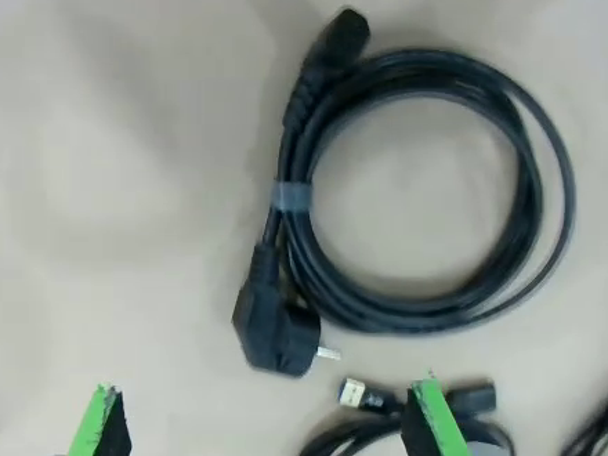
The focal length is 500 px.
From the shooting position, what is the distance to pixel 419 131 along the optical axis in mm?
250

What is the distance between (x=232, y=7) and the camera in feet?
0.728

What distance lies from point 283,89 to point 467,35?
0.338 feet

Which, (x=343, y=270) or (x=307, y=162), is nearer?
(x=307, y=162)

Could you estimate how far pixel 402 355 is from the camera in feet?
0.906

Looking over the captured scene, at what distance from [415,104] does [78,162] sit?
170 millimetres

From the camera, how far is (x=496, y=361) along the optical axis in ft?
0.948

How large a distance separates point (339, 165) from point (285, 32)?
2.77 inches

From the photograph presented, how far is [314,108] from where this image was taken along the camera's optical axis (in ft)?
0.744

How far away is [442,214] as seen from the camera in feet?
0.858

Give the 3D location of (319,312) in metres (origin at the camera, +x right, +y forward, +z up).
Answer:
(0.008, 0.253, -0.043)

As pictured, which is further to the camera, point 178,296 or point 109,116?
point 178,296

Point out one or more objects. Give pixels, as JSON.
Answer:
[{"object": "plug cable", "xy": [420, 187]}]

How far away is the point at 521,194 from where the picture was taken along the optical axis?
26.3cm

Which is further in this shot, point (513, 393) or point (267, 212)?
point (513, 393)

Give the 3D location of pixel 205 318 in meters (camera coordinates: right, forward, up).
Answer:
(-0.051, 0.252, -0.047)

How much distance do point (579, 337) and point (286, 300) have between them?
0.677 ft

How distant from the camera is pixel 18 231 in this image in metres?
0.226
